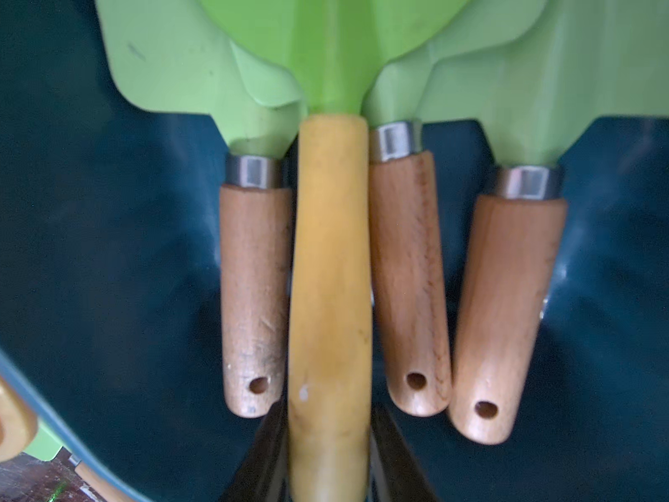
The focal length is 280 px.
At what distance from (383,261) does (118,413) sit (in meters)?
0.09

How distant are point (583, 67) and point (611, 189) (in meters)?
0.04

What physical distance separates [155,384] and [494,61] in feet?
0.43

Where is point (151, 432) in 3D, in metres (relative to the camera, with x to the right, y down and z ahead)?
(-0.060, 0.055, 0.090)

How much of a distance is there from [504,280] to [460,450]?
0.231 feet

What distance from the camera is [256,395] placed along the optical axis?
0.10 metres

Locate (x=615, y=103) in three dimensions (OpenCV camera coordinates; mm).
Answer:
(68, -33, 71)

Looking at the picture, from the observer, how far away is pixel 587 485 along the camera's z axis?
89 mm

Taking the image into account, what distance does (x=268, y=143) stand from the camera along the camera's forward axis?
81mm

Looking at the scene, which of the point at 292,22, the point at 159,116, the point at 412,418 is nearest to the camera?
the point at 292,22

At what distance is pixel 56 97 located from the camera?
6.0 cm

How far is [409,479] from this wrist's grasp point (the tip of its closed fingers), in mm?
38

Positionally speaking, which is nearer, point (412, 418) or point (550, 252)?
point (550, 252)

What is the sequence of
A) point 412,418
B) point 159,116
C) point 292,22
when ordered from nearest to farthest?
1. point 292,22
2. point 159,116
3. point 412,418

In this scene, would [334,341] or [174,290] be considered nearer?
[334,341]

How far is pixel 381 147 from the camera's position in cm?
7.4

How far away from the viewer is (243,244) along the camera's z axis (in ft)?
0.28

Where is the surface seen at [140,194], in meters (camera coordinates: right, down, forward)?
(-0.058, -0.016, 0.083)

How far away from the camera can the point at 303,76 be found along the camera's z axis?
6.9cm

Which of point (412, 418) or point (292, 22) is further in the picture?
point (412, 418)

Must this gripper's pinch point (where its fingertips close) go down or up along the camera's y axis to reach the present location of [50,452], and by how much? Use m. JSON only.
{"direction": "down", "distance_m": 0.096}

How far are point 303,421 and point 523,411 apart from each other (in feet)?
0.30

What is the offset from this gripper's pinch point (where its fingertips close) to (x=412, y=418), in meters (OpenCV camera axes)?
(0.036, 0.016, 0.027)

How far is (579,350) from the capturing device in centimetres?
10.2

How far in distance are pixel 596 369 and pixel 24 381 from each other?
0.519ft

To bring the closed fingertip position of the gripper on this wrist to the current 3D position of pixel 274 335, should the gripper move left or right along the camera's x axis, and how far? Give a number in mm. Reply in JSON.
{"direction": "left", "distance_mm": 18}

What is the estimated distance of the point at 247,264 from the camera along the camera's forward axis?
0.284ft
